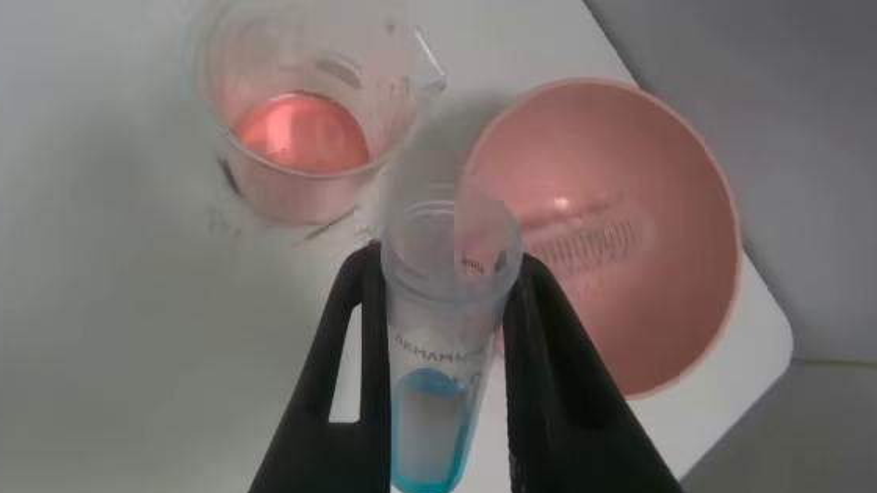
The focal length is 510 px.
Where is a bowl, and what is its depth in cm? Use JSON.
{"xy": [631, 235], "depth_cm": 28.6}
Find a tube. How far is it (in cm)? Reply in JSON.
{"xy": [436, 376], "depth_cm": 12.3}
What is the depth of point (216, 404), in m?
0.255
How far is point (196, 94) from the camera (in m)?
0.263
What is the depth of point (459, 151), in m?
0.296
